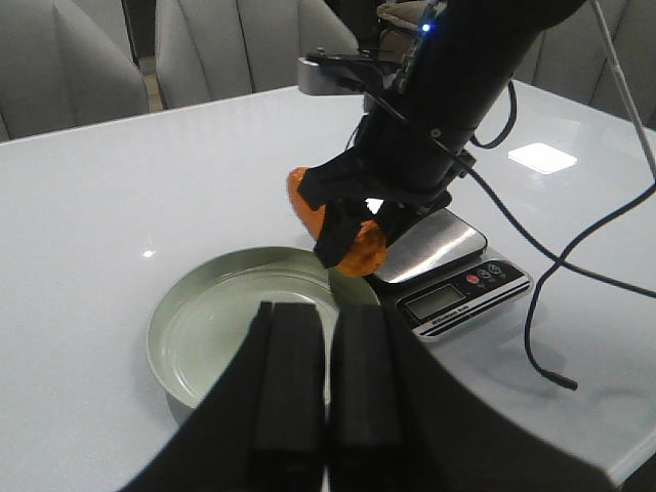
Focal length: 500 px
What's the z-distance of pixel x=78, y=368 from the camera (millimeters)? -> 416
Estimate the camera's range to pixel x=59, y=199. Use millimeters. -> 633
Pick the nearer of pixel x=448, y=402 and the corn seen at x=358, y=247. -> pixel x=448, y=402
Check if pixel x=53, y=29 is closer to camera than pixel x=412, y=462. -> no
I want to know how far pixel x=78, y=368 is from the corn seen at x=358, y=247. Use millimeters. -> 253
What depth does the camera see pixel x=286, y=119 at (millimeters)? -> 847
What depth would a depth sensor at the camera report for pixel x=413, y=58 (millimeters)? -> 304
